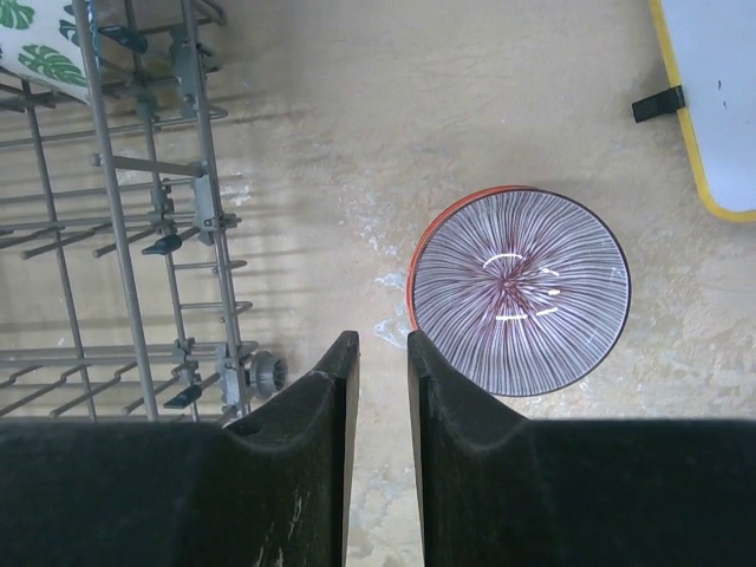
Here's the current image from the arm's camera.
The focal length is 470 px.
- Is the patterned bowl located at [517, 282] most distant from the left or right edge of the photo?
= left
- In a per-half count of items, which half's total, left or right, does the rack located at [242, 377] add to?
= left
- Which way does the rack located at [242, 377] travel if it's shoved inward, toward the photo's middle, left or right?
= right
